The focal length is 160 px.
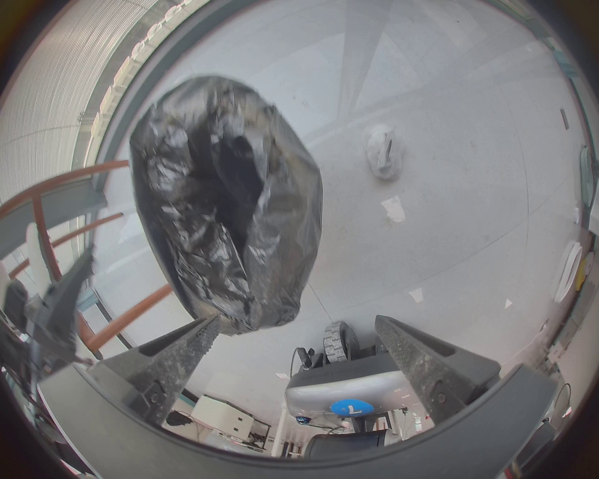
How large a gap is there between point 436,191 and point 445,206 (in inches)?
1.80

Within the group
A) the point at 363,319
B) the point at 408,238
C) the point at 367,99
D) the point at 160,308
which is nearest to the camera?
the point at 367,99

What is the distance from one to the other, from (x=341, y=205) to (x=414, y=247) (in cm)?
21.4

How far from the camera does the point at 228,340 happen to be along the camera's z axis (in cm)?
62.7

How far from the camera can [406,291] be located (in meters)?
0.393

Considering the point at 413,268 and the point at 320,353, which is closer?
the point at 413,268

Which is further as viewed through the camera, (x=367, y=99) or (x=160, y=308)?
(x=160, y=308)

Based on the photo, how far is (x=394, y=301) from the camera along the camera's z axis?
0.411 meters

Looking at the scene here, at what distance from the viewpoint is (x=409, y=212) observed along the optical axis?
0.325m

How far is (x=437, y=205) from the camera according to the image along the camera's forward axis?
30.3 centimetres

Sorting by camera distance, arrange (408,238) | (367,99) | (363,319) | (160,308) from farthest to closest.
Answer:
(160,308)
(363,319)
(408,238)
(367,99)

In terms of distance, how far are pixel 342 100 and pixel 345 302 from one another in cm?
50.1

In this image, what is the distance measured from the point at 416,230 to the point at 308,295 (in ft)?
1.099

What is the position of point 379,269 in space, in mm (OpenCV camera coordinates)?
(206, 75, 386)

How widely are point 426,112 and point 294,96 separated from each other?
29.3 centimetres

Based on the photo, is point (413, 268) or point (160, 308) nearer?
point (413, 268)

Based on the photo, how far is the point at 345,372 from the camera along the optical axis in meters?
0.297

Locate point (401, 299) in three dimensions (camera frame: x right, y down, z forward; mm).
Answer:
(297, 171, 404)

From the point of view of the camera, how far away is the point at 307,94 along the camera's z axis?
0.894ft

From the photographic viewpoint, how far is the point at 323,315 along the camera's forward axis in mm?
471

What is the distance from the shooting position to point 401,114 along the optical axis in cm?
25.2

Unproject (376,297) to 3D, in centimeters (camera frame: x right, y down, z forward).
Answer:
(21.8, 16.4, 41.7)

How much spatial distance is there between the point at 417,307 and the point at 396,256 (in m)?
0.208
